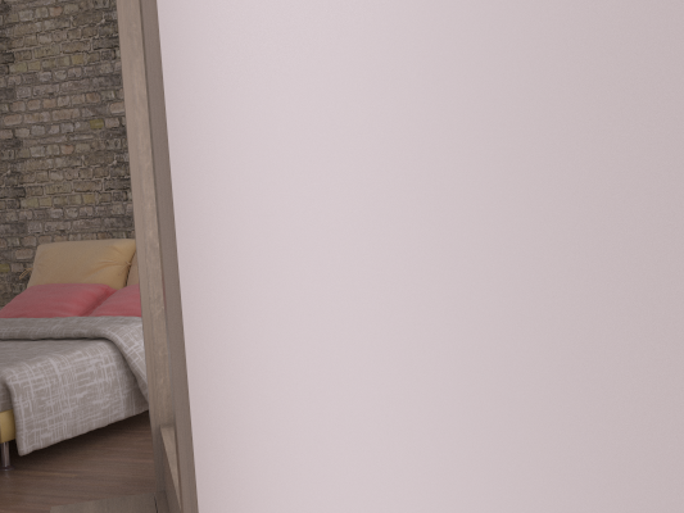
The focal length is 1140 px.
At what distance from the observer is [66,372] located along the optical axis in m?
5.95

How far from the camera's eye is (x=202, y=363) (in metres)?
1.87

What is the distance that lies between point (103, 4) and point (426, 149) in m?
7.89

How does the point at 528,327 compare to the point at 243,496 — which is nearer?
the point at 528,327

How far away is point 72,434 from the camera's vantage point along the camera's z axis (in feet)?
19.5

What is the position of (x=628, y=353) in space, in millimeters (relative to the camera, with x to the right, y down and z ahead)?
(78, 26, 309)

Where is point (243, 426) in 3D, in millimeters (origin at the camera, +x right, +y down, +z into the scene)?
(-112, 194, 1322)

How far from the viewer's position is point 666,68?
271mm

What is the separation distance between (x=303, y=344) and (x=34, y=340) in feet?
19.9

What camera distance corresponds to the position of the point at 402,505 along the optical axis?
587 mm

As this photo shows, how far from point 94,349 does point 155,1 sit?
4.20m

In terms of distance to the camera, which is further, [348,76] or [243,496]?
[243,496]

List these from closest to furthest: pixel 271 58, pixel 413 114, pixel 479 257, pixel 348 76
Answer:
pixel 479 257, pixel 413 114, pixel 348 76, pixel 271 58

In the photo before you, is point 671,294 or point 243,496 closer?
point 671,294

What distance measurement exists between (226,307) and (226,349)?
0.07 metres

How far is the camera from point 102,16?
26.2 ft

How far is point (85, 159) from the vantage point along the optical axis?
26.9 ft

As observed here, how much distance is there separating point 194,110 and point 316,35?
3.05 ft

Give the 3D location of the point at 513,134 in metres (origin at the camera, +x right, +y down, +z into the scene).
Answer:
(0.06, -0.04, 0.38)

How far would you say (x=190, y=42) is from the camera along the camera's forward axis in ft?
5.13

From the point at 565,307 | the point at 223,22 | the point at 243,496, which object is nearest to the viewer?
the point at 565,307

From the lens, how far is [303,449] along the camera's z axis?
0.89 meters

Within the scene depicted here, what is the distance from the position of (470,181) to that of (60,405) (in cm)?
570
